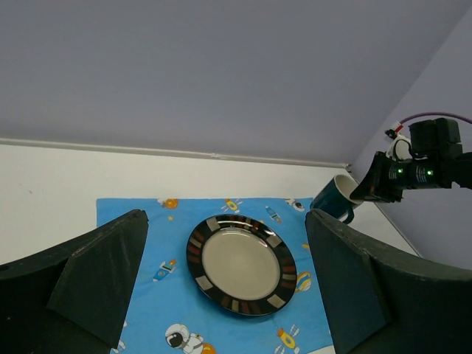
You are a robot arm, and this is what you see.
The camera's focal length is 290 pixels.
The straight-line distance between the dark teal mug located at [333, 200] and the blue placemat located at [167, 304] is 41.5 cm.
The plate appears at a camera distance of 55.7 cm.
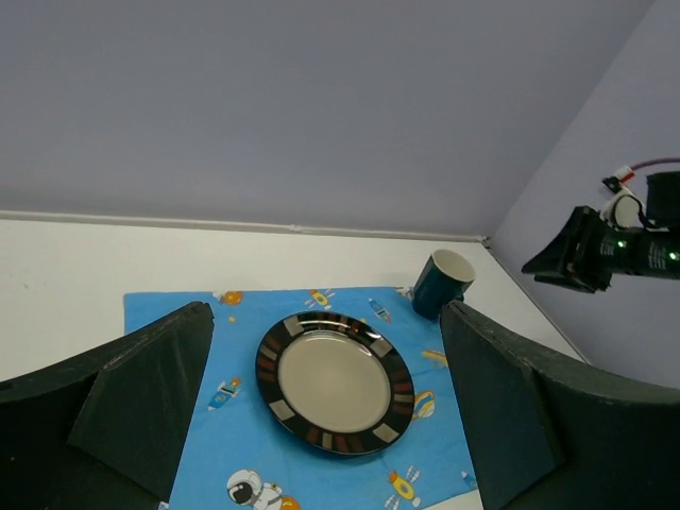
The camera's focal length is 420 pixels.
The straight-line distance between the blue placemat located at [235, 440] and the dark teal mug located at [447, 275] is 40.0 cm.
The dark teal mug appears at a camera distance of 67.3 cm.
